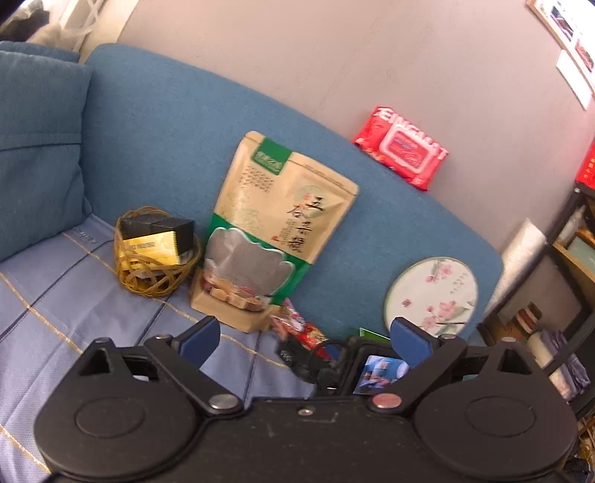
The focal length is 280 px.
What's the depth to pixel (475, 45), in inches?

15.0 in.

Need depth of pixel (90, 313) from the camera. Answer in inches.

Maybe 11.1 in.

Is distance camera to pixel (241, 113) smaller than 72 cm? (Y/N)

Y

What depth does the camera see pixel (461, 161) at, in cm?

Roughly 50.1 cm.

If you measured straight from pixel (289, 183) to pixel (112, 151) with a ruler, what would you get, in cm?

Close to 34.4 cm.

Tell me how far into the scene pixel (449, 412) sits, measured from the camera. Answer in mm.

About 52 mm.

